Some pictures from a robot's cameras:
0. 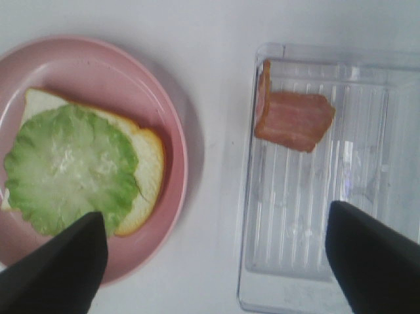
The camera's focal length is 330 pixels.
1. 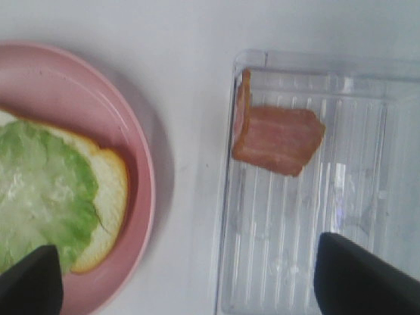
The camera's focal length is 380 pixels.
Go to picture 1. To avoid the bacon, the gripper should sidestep left.
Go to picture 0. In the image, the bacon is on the right.
